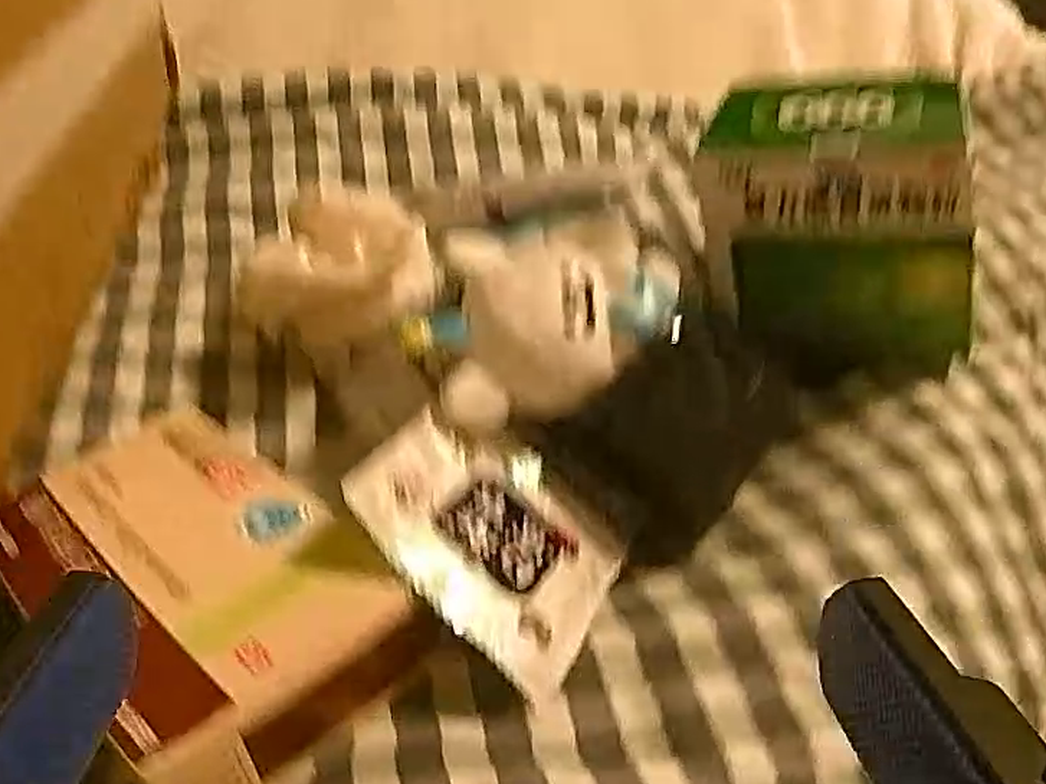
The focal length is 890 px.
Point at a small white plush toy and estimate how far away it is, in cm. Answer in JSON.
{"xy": [561, 304], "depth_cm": 21.7}
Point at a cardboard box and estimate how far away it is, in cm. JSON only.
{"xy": [281, 622], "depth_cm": 16.8}
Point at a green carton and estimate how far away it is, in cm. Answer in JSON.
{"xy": [833, 187], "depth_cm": 25.0}
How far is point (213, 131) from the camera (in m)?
0.35
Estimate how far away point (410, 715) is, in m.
0.18
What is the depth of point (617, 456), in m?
0.22
